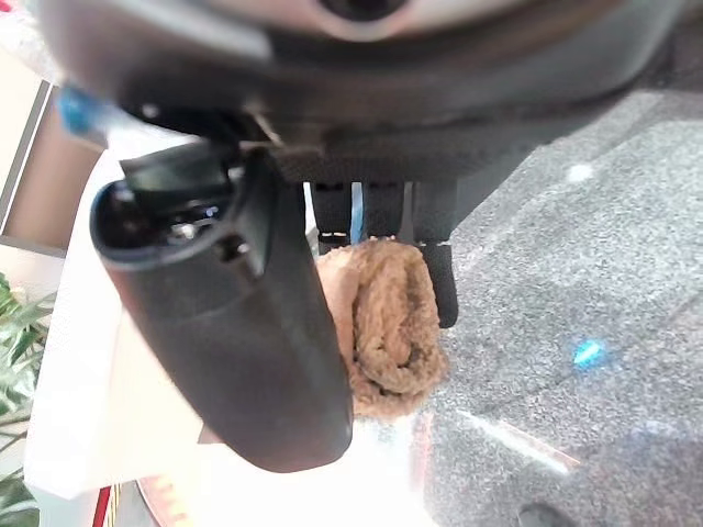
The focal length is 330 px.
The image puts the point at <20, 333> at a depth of 892 mm.
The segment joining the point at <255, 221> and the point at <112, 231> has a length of 25 mm.
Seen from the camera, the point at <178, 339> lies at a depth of 65 mm.
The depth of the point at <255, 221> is 61 mm.
